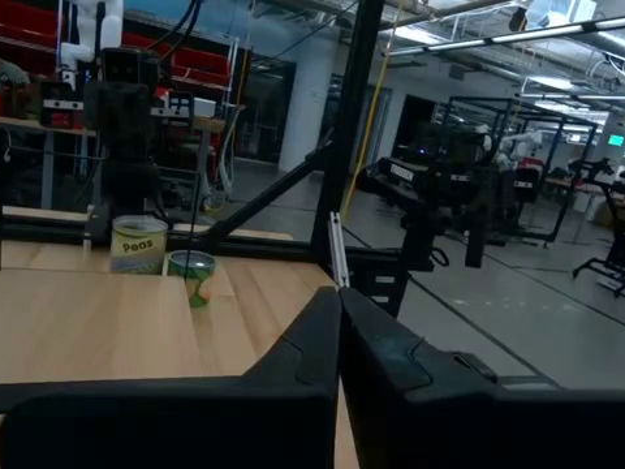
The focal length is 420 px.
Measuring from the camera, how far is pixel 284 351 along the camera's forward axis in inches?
2.79

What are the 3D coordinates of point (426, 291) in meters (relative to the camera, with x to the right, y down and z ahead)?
(0.989, 0.494, 3.672)

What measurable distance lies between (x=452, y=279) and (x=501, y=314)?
732 millimetres

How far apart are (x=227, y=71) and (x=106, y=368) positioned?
3819 millimetres

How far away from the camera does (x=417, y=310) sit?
3239 mm

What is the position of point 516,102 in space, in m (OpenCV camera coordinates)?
(2.447, -1.586, 5.087)

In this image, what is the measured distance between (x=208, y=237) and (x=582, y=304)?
4514mm

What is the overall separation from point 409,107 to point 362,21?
187.21 inches

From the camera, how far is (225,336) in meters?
0.507

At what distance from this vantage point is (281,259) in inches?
32.68

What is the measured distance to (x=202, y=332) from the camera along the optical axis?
506 mm

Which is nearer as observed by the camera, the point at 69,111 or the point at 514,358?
the point at 69,111

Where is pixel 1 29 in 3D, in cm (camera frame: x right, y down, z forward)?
(-193.0, -127.4, 257.8)

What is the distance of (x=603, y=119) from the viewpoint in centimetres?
514.8

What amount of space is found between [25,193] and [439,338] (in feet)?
10.828

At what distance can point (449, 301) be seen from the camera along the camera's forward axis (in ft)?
11.610

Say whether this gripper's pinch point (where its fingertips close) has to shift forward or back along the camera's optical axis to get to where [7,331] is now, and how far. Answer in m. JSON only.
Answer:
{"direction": "forward", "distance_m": 0.261}

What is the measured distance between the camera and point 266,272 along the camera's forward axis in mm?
741

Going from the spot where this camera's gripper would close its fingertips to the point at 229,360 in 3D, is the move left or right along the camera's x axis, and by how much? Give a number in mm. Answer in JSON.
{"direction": "left", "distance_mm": 99}

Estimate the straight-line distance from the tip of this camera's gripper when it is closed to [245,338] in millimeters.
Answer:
428

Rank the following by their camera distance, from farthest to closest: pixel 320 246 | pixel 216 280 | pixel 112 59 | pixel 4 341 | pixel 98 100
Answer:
1. pixel 320 246
2. pixel 216 280
3. pixel 112 59
4. pixel 98 100
5. pixel 4 341

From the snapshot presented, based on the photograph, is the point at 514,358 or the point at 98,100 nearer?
the point at 98,100

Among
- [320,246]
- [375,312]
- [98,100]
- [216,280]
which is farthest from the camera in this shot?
[320,246]

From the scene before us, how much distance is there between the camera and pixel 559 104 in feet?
17.097

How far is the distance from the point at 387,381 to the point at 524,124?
5744 millimetres

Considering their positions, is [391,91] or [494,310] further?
[391,91]

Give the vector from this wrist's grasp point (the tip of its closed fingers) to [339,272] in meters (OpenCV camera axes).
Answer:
(0.041, 0.051, 0.670)
